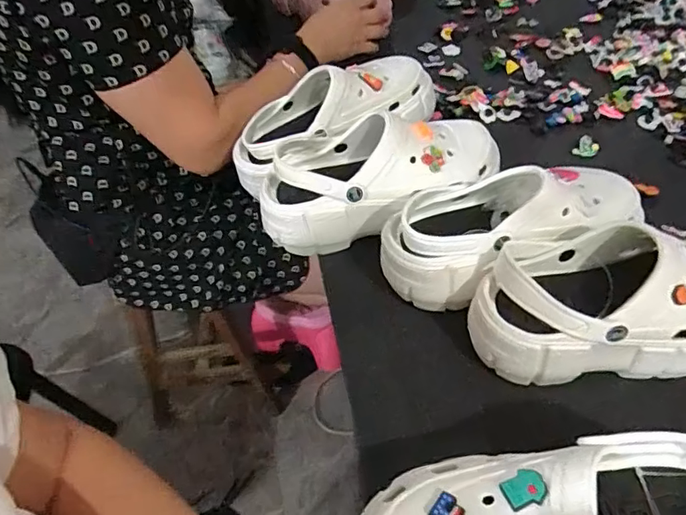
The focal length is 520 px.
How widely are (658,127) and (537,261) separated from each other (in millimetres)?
365

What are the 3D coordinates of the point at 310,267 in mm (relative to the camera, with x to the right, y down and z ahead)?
(-52, 16, 844)

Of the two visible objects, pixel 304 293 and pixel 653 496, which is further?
pixel 304 293

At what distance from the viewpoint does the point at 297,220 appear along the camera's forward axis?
0.519m

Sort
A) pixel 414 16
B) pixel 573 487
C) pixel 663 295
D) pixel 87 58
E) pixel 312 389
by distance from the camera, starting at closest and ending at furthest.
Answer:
pixel 573 487
pixel 663 295
pixel 87 58
pixel 414 16
pixel 312 389

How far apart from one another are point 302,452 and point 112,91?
0.909 meters

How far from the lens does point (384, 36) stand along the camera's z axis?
821 millimetres

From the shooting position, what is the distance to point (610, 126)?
67.6 centimetres

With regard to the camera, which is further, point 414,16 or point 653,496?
point 414,16

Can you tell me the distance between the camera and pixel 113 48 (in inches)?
22.26

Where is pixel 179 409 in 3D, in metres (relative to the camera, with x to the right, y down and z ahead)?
(-0.406, 0.378, 1.285)

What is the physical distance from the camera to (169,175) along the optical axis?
0.788m

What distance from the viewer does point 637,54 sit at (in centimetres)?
77.9

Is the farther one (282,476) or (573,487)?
(282,476)

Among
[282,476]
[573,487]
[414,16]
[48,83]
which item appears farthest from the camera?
[282,476]

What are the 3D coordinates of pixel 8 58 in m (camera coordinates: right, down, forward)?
(-0.395, -0.235, 0.612)

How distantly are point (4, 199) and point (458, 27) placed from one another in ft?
5.352

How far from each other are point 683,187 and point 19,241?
1771 mm

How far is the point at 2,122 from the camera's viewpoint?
207.7cm

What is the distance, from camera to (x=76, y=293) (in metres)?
1.527

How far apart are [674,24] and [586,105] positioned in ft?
0.927

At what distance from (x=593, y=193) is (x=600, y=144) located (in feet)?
0.675

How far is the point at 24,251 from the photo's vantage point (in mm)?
1620
